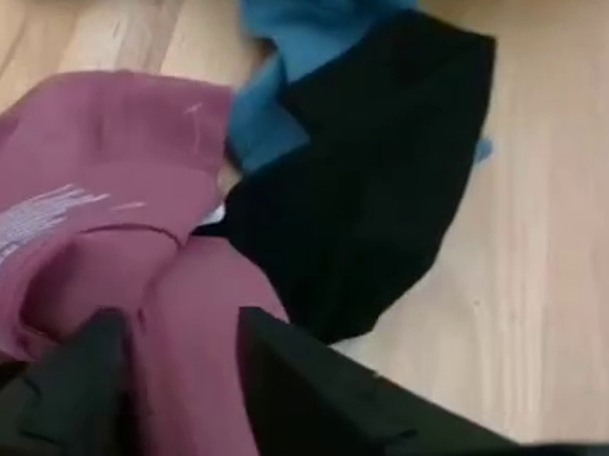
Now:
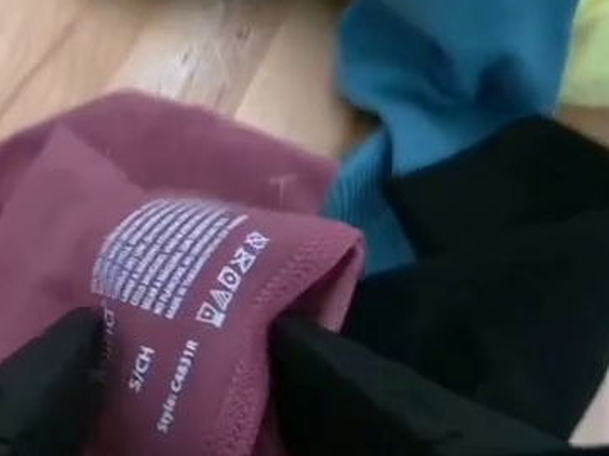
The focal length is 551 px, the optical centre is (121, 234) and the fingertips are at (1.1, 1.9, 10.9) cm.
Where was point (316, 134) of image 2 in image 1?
[232, 66]
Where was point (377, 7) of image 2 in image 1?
out of view
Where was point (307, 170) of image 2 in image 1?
[210, 98]
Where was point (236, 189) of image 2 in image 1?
[161, 123]
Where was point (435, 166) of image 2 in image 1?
[318, 70]
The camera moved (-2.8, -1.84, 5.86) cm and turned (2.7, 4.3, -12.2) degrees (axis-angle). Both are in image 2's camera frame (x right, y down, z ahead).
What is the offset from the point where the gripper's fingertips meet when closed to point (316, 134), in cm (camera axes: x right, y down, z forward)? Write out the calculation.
Match in image 1: (232, 66)
Lens distortion: small
Without the rotation = (232, 66) rotated by (-2.7, -4.3, 12.2) degrees = (218, 118)
Disparity in x = 218 - 316 = -98 px
Pixels from centre = 218 - 121 = 97 px
Depth = (focal length * move right - pixels from centre * move ahead) / disparity = (551 * (-2.8) - 97 * 5.86) / (-98) = (-1542.8 - 568.42) / (-98) = -2111.22 / (-98) = 21.5 cm
Right of the camera = (x - centre x) * depth / focal length = (316 - 121) * 21.5 / 551 = 7.6 cm
Down from the camera = (y - centre y) * depth / focal length = (134 - 234) * 21.5 / 551 = -3.9 cm
From the fingertips = (right, down, depth) - fingertips = (7.6, -3.9, 21.5) - (1.1, 1.9, 10.9) = (6.5, -5.8, 10.6) cm
Between the fingers? no
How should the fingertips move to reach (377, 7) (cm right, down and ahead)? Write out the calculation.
Match in image 1: out of view, so can't triangulate
Depth by eye ≈ 21.4 cm
Right of the camera ≈ 10.1 cm
Down from the camera ≈ -8.9 cm
From the fingertips = (right, down, depth) - fingertips = (10.1, -8.9, 21.4) - (1.1, 1.9, 10.9) = (9.0, -10.8, 10.5) cm
Between the fingers? no
